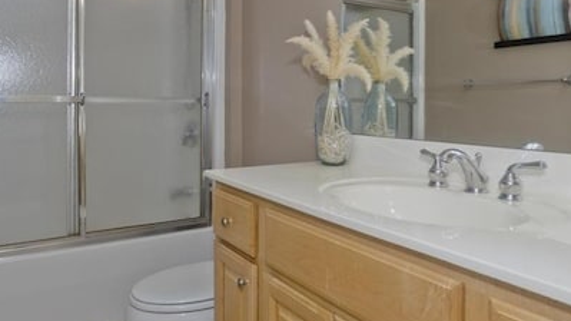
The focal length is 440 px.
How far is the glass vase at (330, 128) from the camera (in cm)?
155.3
